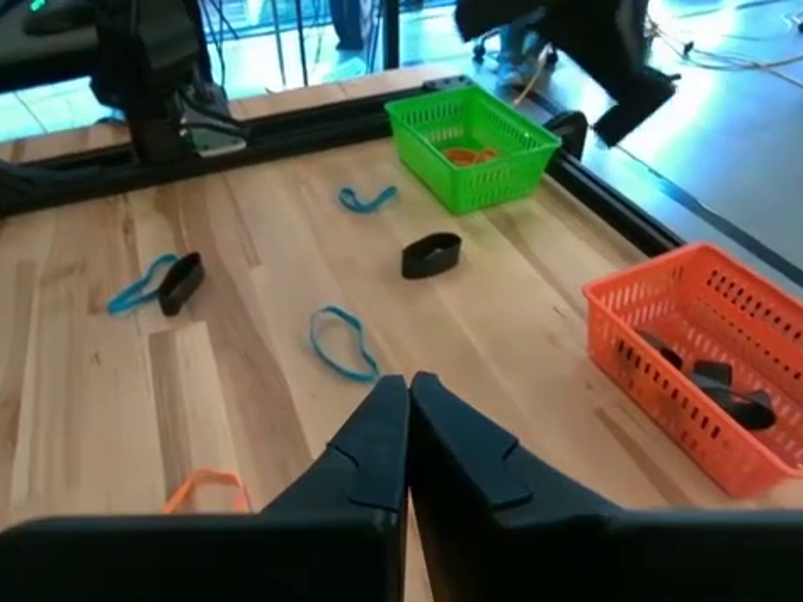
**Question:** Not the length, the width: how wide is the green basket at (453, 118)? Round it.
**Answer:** About 13 centimeters.

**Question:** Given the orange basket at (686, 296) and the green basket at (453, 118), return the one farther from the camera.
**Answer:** The green basket.

